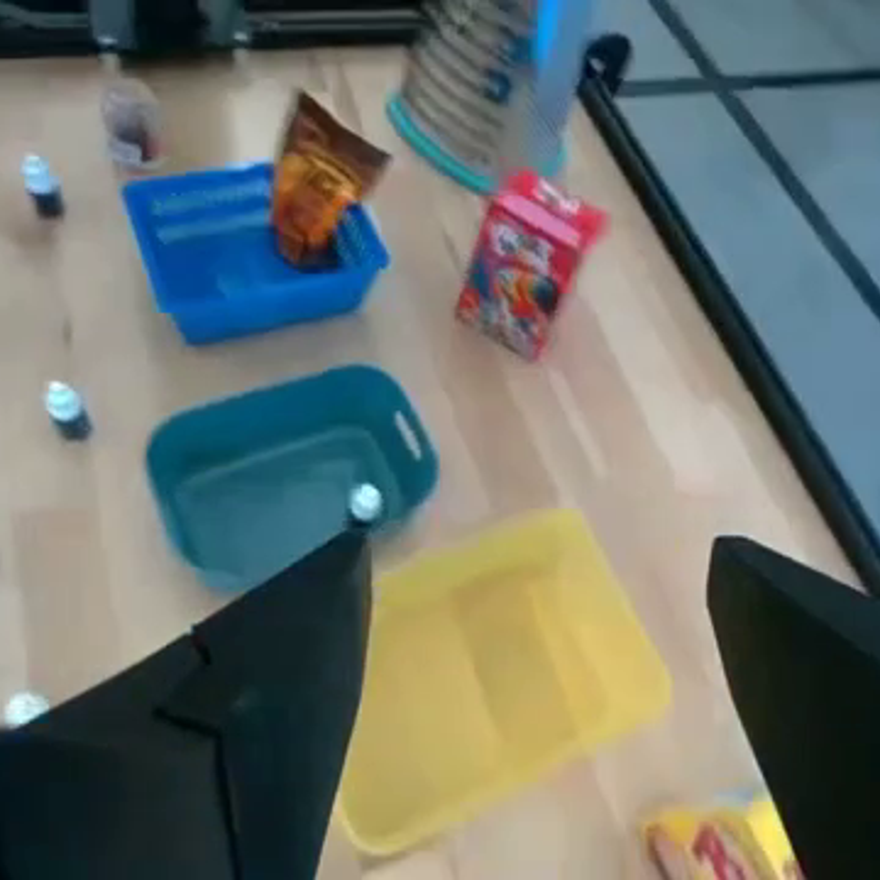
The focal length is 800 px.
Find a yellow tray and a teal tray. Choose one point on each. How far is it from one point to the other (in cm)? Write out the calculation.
Yellow tray: pixel (514, 668), depth ≈ 47.8 cm
Teal tray: pixel (260, 455), depth ≈ 50.9 cm
Gap across the image ≈ 20.5 cm
Depth gap = 50.9 − 47.8 = 3.1 cm
Straight-line distance = √(gap across the image² + depth gap²) = √(20.5² + 3.1²) = 20.7 cm
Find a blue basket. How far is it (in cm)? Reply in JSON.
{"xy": [216, 231], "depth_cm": 58.0}
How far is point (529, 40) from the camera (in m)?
0.575
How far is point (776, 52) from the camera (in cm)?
249.1
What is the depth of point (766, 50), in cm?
248.9
